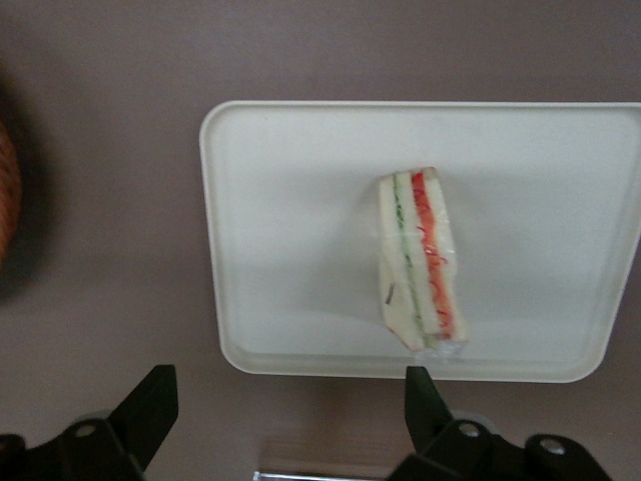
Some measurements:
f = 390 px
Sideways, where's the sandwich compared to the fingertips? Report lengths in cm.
right by 8.6 cm
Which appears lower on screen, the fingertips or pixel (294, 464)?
pixel (294, 464)
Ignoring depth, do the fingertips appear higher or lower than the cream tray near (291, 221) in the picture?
lower
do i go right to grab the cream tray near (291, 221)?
nope
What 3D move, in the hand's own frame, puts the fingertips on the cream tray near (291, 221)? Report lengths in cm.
left by 1.5 cm; up by 4.1 cm; forward by 20.2 cm
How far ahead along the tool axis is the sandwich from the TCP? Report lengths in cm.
13.0 cm
